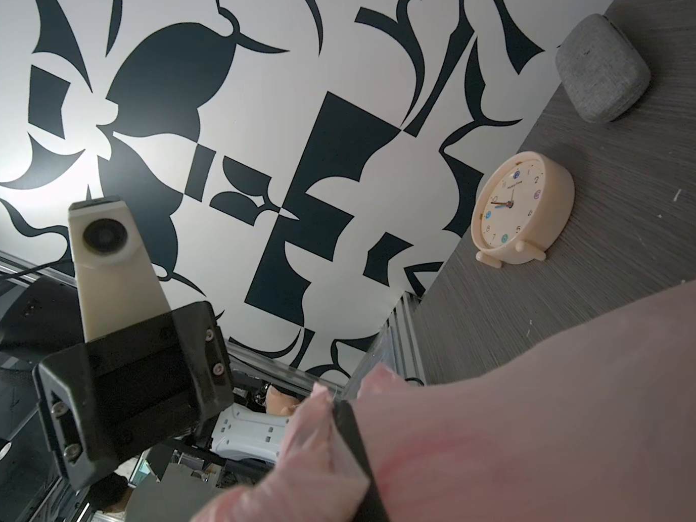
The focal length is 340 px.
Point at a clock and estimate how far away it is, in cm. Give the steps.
Location: (520, 205)
Edges: (495, 268), (547, 157)
Size in pixels = sqrt((547 - 495)^2 + (268 - 157)^2) = 123 px
Real size: about 13.7 cm
Distance = focal length * real size / size in pixels = 340 * 13.7 / 123 = 37.9 cm
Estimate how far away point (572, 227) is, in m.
0.35
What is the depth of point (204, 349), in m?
0.22
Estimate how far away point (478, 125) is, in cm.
56.0
